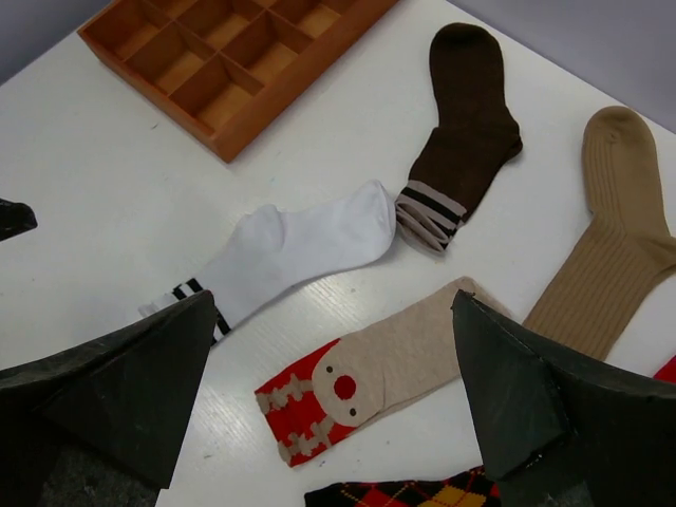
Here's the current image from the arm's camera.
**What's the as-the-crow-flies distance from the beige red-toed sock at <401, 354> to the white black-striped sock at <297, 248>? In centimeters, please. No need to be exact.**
15 centimeters.

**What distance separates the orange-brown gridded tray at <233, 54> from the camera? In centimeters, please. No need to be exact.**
51 centimeters.

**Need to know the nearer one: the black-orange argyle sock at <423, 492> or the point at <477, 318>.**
The point at <477, 318>.

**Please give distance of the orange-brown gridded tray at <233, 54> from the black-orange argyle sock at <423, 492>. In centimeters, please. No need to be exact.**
52 centimeters.

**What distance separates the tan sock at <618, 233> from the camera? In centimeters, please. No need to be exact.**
42 centimeters.

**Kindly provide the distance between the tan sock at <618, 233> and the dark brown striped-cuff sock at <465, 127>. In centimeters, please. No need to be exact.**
20 centimeters.

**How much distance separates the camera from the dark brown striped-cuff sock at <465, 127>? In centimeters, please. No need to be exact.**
47 centimeters.

